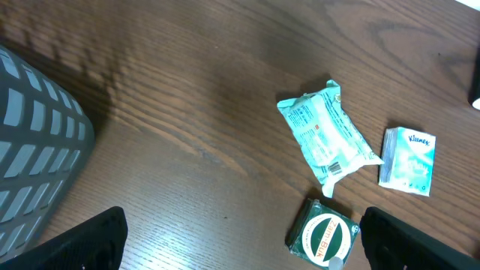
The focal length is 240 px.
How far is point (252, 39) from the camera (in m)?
0.319
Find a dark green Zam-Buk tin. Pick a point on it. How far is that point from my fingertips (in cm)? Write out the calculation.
Where the fingertips would meet: pixel (239, 221), depth ≈ 9.5 cm
Dark green Zam-Buk tin: pixel (320, 239), depth ≈ 26.7 cm
Forward = object depth - fingertip depth = 26.7 - 9.5 = 17.2 cm
Right of the fingertips ≈ 8.7 cm
Down from the fingertips ≈ 8.1 cm
Straight-line distance = √(forward² + right² + down²) = √(17.2² + 8.7² + 8.1²) = 20.9 cm
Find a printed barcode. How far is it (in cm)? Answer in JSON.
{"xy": [334, 168], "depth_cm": 27.3}
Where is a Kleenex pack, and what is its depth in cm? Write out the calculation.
Location: (409, 145)
Edges: (403, 190), (411, 129)
Span in pixels = √((411 - 403)² + (190 - 129)²) = 62 px
Actual span ≈ 7.4 cm
Distance = focal length × actual span / span in pixels = 240 × 7.4 / 62 = 28.6 cm
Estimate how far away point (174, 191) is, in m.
0.283
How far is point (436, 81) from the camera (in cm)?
33.7
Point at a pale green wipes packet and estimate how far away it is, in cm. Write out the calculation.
Location: (337, 152)
Edges: (308, 94), (350, 172)
Span in pixels = √((350 - 308)² + (172 - 94)²) = 89 px
Actual span ≈ 10.0 cm
Distance = focal length × actual span / span in pixels = 240 × 10.0 / 89 = 27.0 cm
